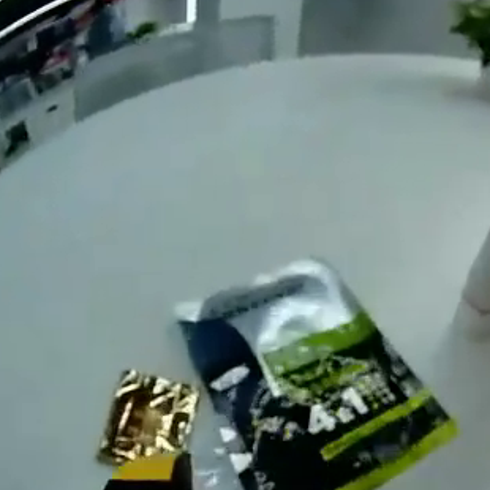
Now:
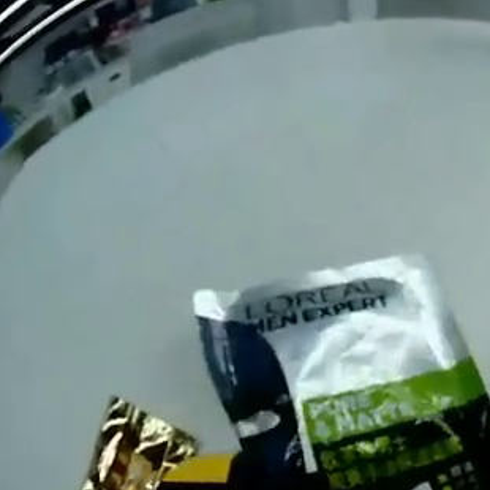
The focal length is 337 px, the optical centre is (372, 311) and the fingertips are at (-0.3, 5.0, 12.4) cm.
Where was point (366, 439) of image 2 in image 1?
[307, 368]
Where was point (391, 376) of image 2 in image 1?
[315, 331]
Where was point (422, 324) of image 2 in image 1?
[329, 298]
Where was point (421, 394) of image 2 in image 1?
[336, 338]
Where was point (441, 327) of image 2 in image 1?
[342, 299]
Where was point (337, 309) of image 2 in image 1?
[272, 297]
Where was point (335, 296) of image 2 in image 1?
[270, 290]
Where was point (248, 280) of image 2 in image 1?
[209, 286]
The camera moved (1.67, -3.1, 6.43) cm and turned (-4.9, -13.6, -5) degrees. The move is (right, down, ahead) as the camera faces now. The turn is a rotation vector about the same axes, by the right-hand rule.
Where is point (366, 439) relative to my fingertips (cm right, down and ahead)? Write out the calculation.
In image 1: (307, 368)
Lens distortion: small
With the camera's turn undone = (307, 368) rotated by (4.9, 13.6, 5) degrees = (385, 336)
Shift in y = 336 − 439 = -103 px
Pixels from centre = 336 − 311 = 25 px
Depth = (focal length × move down − pixels from centre × move ahead) / shift = (337 × (-3.1) − 25 × 6.43) / (-103) = (-1044.7 − 160.75) / (-103) = -1205.45 / (-103) = 11.7 cm
Right of the camera ≈ -0.2 cm
Down from the camera ≈ 4.7 cm
Offset = (right, down, depth) − fingertips = (-0.2, 4.7, 11.7) − (-0.3, 5.0, 12.4) = (0.1, -0.3, -0.7) cm
Would closing now pinch that exact spot? yes
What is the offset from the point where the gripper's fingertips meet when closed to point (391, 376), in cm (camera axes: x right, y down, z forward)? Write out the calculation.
In image 1: (315, 331)
Lens distortion: small
With the camera's turn undone = (315, 331) rotated by (4.9, 13.6, 5) degrees = (395, 300)
Shift in y = 300 − 376 = -76 px
Pixels from centre = 300 − 311 = -11 px
Depth = (focal length × move down − pixels from centre × move ahead) / shift = (337 × (-3.1) − (-11) × 6.43) / (-76) = (-1044.7 − (-70.73)) / (-76) = -973.97 / (-76) = 12.8 cm
Right of the camera = (x − centre x) × depth / focal length = (391 − 372) × 12.8 / 337 = 0.7 cm
Down from the camera = (y − centre y) × depth / focal length = (376 − 311) × 12.8 / 337 = 2.5 cm
Offset = (right, down, depth) − fingertips = (0.7, 2.5, 12.8) − (-0.3, 5.0, 12.4) = (1.0, -2.5, 0.4) cm
Would closing now pinch that exact spot? no
